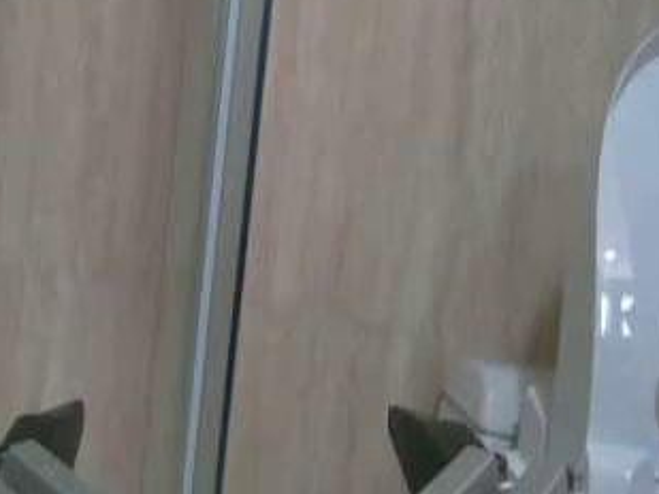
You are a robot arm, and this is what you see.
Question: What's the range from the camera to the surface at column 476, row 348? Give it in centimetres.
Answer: 122.1cm.

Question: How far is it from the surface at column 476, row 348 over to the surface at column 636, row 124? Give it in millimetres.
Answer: 375mm.

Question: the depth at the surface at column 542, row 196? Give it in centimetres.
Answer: 123.4cm.

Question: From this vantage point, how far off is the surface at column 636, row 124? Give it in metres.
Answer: 0.987m.

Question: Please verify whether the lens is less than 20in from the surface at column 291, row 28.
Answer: No.

